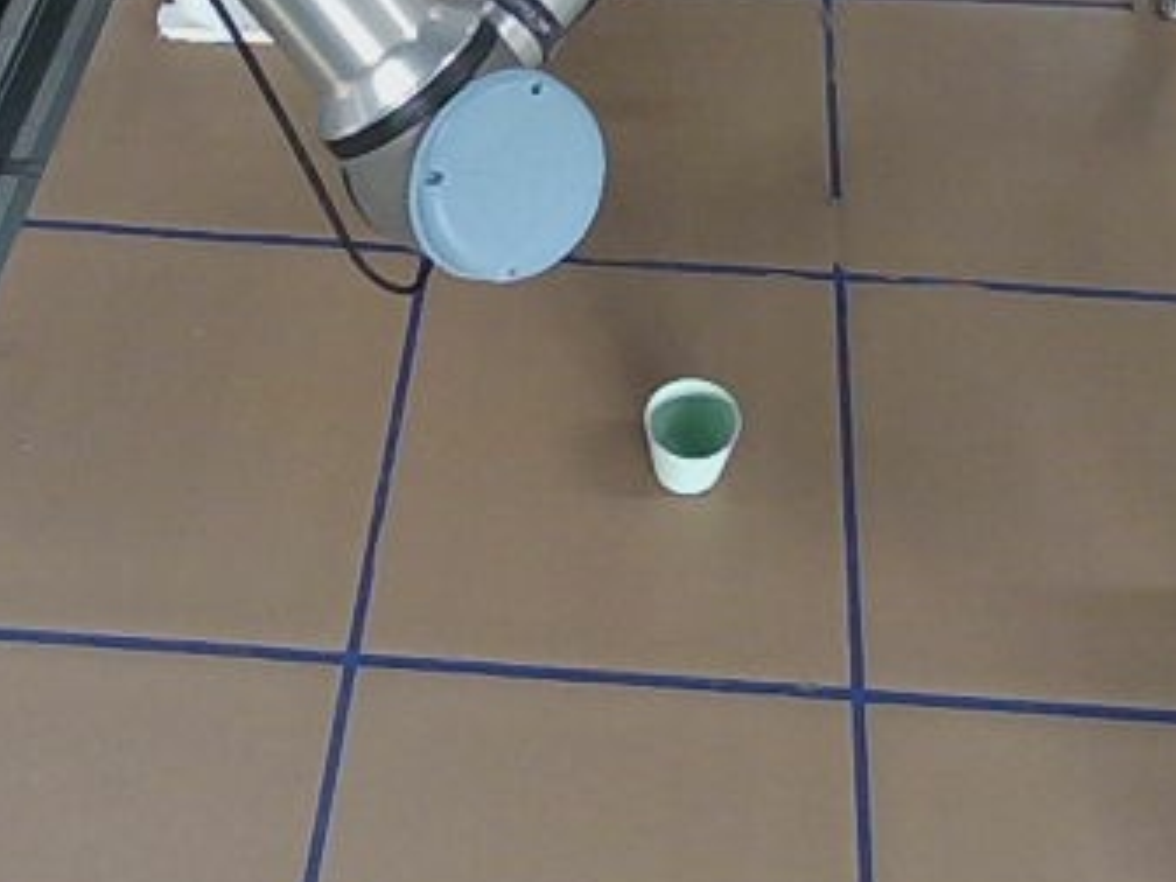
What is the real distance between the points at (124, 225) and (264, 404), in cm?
26.2
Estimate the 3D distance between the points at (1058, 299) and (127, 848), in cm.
92.0
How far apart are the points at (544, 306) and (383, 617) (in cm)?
32.9
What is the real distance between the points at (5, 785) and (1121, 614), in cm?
87.7
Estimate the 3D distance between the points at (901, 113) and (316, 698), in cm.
81.8
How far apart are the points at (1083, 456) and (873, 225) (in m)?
0.297
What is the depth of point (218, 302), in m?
1.220
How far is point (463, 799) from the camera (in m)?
0.961
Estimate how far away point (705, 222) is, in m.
1.276
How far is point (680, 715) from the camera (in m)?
0.997
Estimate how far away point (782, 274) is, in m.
1.238
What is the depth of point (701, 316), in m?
1.214
